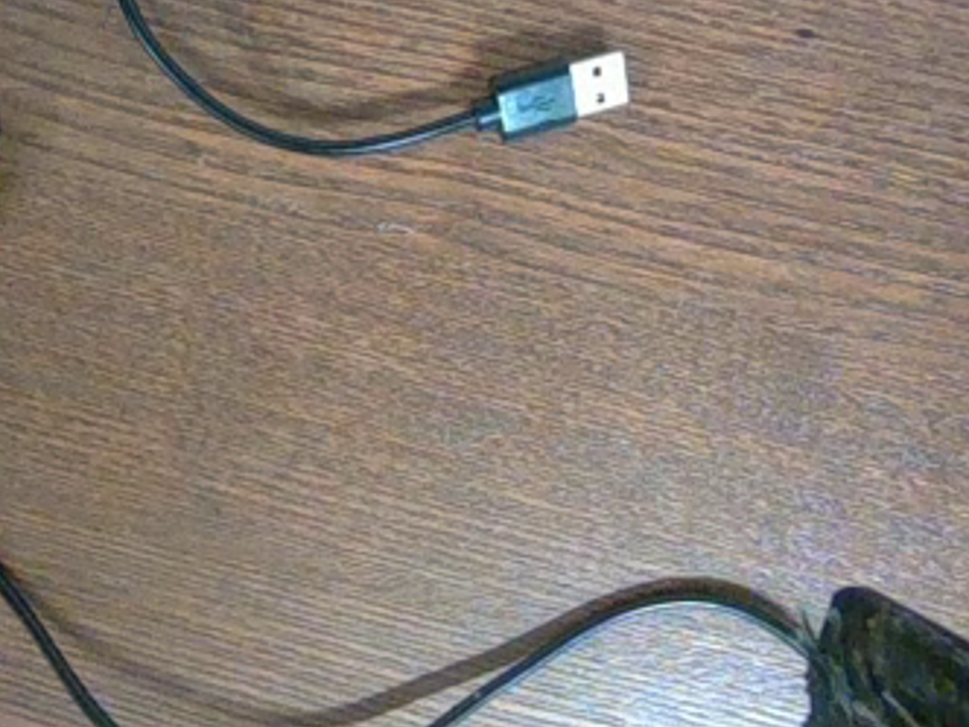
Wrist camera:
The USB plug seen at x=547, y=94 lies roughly 141 mm from the fingertips.
